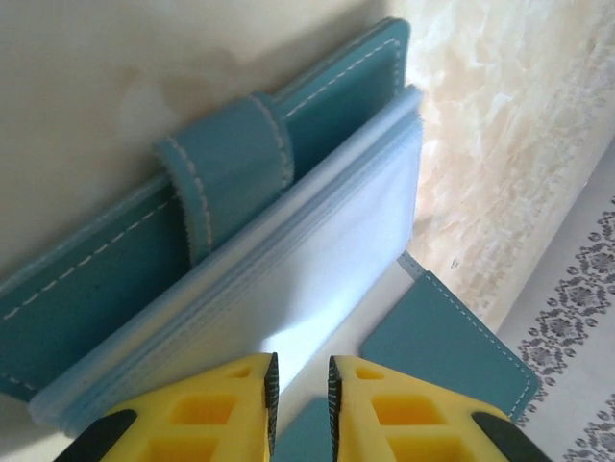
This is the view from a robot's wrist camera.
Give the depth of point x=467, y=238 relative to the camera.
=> 22.9 cm.
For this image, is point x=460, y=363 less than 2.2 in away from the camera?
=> No.
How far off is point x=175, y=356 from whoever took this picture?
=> 6.9 cm.
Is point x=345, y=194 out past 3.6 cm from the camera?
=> Yes.
